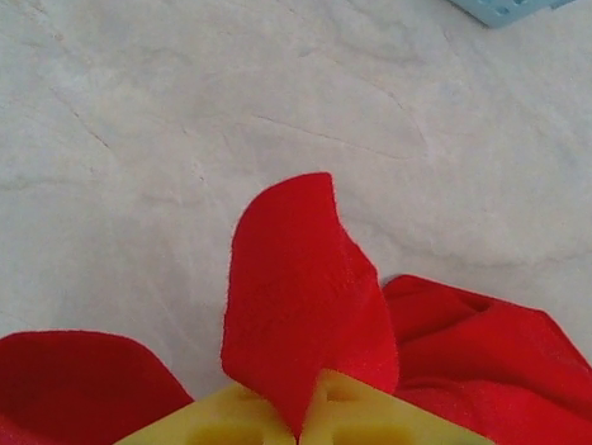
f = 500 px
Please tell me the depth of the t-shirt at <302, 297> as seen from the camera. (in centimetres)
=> The depth is 7.7 centimetres.
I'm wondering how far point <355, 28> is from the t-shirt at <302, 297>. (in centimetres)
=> That's roughly 26.7 centimetres.
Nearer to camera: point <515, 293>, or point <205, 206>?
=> Point <205, 206> sits closer.
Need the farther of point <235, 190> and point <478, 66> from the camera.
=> Point <478, 66> is further away.
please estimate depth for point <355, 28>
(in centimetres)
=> It's 30.6 centimetres away.
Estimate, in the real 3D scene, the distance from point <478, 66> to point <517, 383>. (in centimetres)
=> Approximately 20.6 centimetres.
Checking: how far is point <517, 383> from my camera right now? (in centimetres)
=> Looks like 28.8 centimetres.
